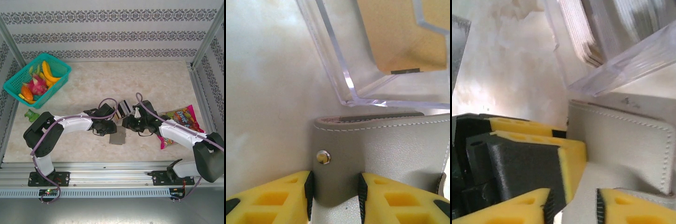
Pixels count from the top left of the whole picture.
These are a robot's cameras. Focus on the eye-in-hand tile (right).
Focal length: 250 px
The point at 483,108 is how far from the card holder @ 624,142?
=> 19.1 centimeters
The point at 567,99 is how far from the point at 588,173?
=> 5.9 centimeters
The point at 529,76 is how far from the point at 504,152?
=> 11.4 centimeters
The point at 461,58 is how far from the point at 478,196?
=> 6.8 centimeters
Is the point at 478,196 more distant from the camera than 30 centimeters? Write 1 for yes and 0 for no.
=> 0
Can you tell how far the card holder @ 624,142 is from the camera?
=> 15.0 centimeters
